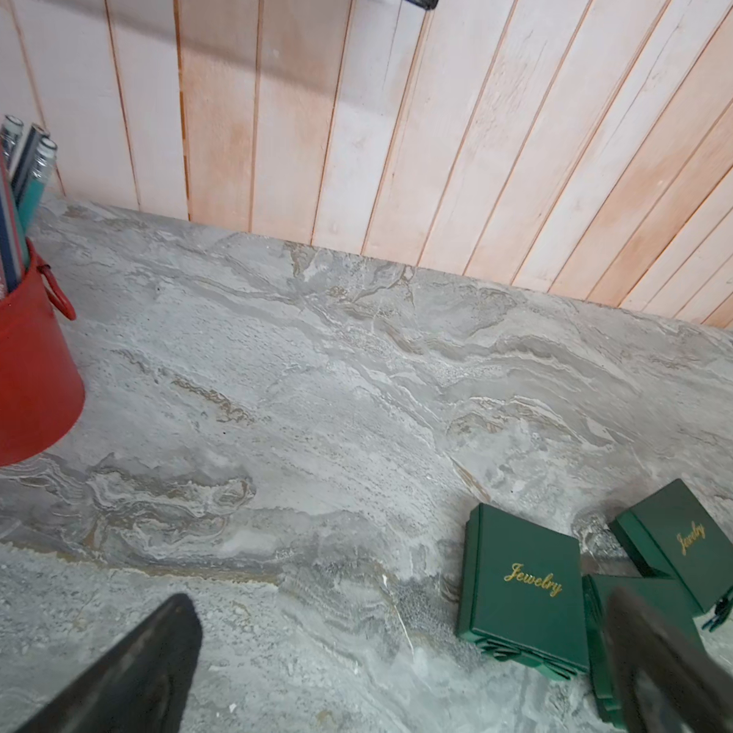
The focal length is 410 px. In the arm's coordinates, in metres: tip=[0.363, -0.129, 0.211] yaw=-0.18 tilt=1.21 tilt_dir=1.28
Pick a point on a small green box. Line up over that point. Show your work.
Small green box: at (674, 540)
Going straight down, the gripper lands at: (297, 702)
Gap right in the picture ≈ 0.291 m
Gap up in the picture ≈ 0.108 m
Picture right, in the arm's axes = (cos(yaw), sin(yaw)) = (cos(-0.18), sin(-0.18)) = (0.984, -0.179)
Picture up, in the arm's axes = (-sin(yaw), cos(yaw)) = (0.179, 0.984)
Move = gap right × picture right + gap up × picture up = 0.291 × (0.984, -0.179) + 0.108 × (0.179, 0.984) = (0.306, 0.054) m
Target = tip + move = (0.363, -0.129) + (0.306, 0.054) = (0.669, -0.075) m
Distance to move = √(0.306² + 0.054²) = 0.311 m
Lined up before moving (within 0.02 m)? 0.311 ≥ 0.02, so no
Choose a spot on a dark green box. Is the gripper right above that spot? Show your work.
Dark green box: at (523, 619)
Going straight down, the gripper lands at: (297, 702)
Gap right in the picture ≈ 0.134 m
Gap up in the picture ≈ 0.042 m
Picture right, in the arm's axes = (cos(yaw), sin(yaw)) = (cos(-0.18), sin(-0.18)) = (0.984, -0.179)
Picture up, in the arm's axes = (-sin(yaw), cos(yaw)) = (0.179, 0.984)
Move = gap right × picture right + gap up × picture up = 0.134 × (0.984, -0.179) + 0.042 × (0.179, 0.984) = (0.139, 0.017) m
Target = tip + move = (0.363, -0.129) + (0.139, 0.017) = (0.502, -0.112) m
Distance to move = √(0.139² + 0.017²) = 0.140 m
Lined up (within 0.02 m)? 0.140 ≥ 0.02, so no
